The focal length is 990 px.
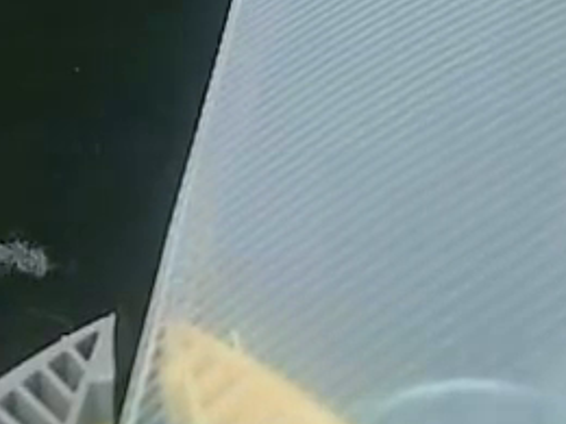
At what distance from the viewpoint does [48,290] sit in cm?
23.6

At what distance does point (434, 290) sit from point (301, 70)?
0.058 meters

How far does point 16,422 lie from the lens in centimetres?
10.8

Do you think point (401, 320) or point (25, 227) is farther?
point (25, 227)

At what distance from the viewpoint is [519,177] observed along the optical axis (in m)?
0.209

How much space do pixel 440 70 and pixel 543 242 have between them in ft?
0.147

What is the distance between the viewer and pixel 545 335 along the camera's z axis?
0.195m

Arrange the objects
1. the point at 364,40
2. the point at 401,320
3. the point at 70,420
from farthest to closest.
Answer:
the point at 364,40, the point at 401,320, the point at 70,420

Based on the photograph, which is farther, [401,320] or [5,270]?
[5,270]

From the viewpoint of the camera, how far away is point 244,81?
0.220 metres

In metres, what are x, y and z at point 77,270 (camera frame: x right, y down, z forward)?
(-0.050, 0.014, 0.236)

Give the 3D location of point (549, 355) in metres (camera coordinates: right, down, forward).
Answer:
(0.051, 0.028, 0.194)

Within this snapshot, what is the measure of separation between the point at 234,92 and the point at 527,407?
9.0cm

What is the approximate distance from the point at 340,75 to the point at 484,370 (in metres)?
0.072

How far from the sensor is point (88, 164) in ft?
0.775

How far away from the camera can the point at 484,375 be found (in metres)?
0.192

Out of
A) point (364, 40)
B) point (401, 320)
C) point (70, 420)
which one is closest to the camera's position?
point (70, 420)

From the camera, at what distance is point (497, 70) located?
0.720 ft

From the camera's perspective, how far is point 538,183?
208mm

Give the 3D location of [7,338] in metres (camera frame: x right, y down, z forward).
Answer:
(-0.066, 0.030, 0.235)

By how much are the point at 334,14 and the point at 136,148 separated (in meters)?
0.057

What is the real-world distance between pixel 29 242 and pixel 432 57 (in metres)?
0.103
